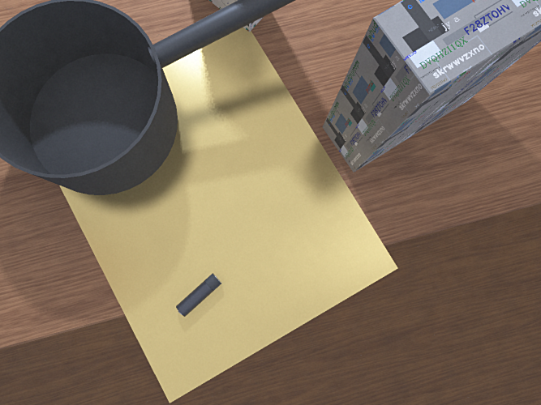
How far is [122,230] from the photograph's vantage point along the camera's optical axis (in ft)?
1.466

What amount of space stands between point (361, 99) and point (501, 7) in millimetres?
110

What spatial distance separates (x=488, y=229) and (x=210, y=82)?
1.052m

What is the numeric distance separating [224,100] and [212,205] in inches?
4.66

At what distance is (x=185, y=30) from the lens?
380mm

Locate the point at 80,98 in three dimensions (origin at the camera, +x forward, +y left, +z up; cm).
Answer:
(46.5, 21.0, 11.5)

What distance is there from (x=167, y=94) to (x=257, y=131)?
0.359 ft

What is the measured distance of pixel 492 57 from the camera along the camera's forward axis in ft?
0.909

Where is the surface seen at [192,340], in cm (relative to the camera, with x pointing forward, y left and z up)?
(43.1, 8.0, -14.1)

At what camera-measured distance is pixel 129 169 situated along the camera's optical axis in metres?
0.400

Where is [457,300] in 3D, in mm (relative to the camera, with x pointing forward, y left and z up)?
(1210, -516, -271)

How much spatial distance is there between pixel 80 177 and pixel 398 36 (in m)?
0.275

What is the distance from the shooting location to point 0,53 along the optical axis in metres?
0.391

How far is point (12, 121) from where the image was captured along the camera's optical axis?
0.424 m

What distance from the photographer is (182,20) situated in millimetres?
490

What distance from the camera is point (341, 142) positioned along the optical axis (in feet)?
1.470

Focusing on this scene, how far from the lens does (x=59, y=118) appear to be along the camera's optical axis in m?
0.460
